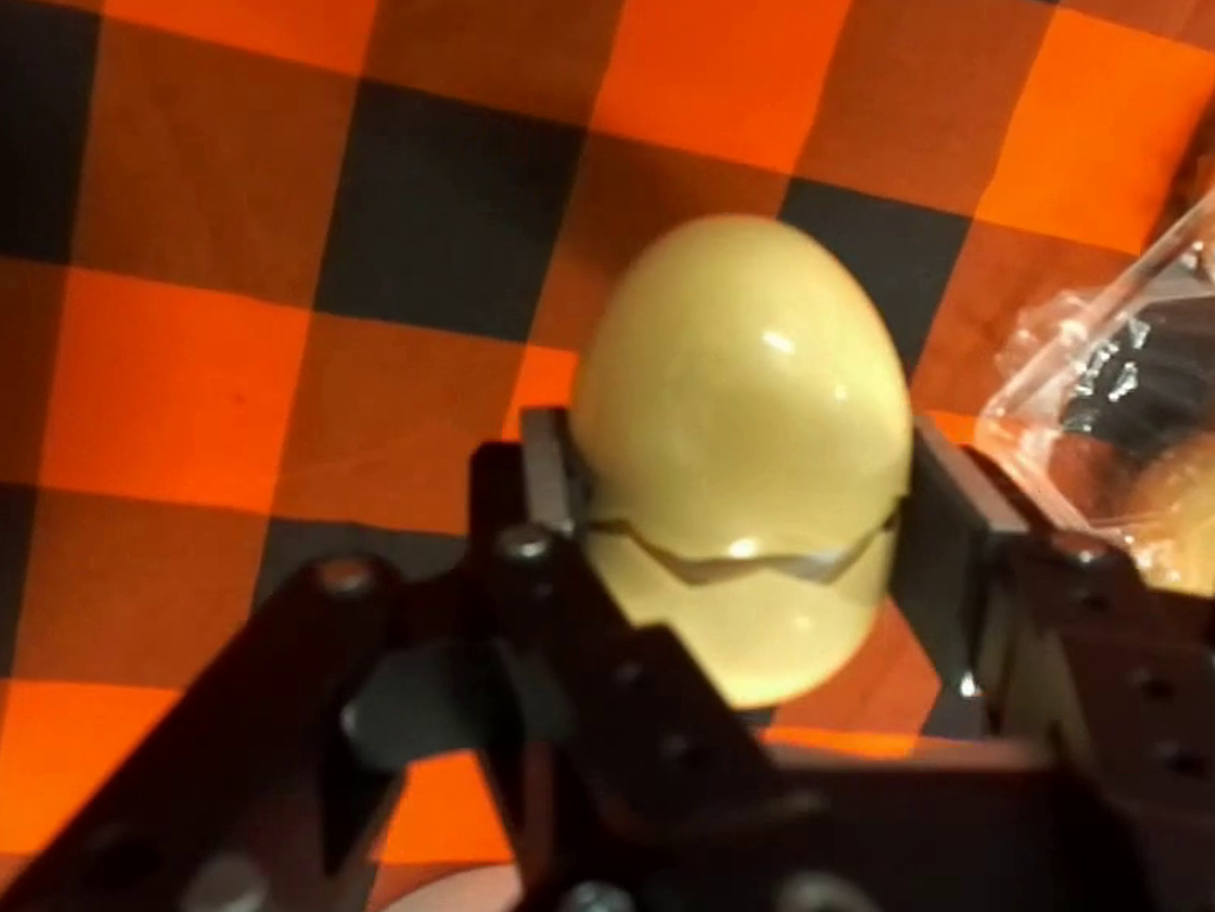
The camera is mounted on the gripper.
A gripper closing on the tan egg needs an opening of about 0.042 m.
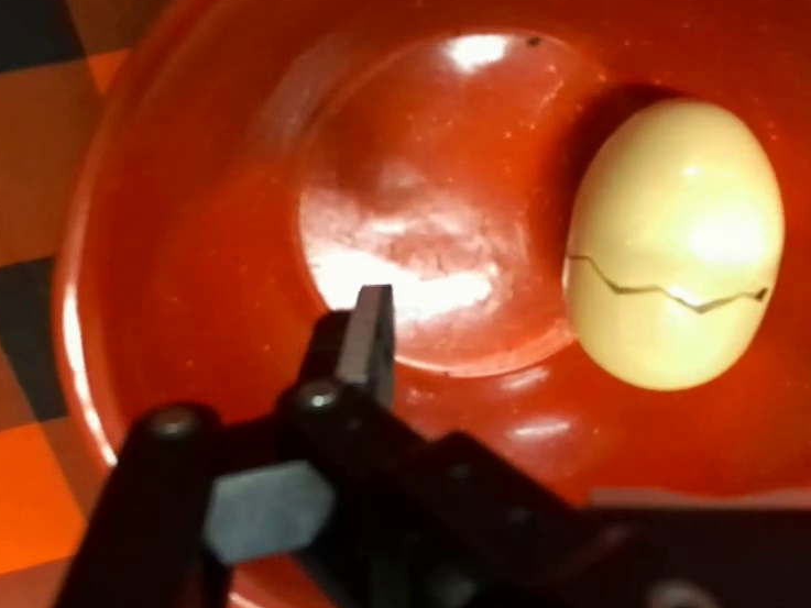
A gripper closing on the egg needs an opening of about 0.044 m.
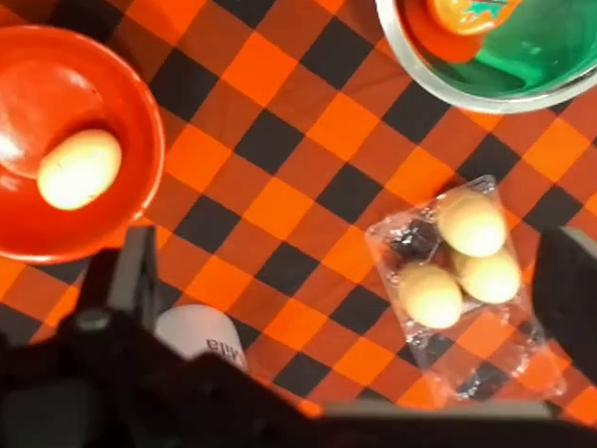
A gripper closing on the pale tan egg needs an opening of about 0.044 m.
